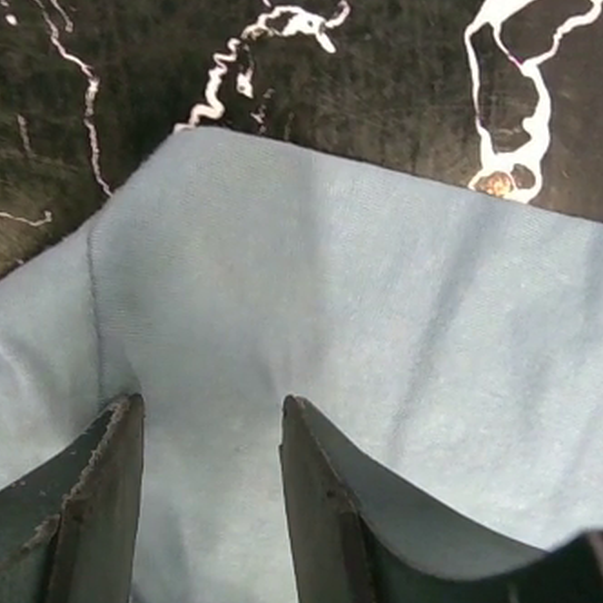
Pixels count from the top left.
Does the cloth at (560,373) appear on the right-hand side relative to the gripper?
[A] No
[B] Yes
B
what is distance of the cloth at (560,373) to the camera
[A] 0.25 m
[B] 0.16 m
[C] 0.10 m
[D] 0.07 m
B
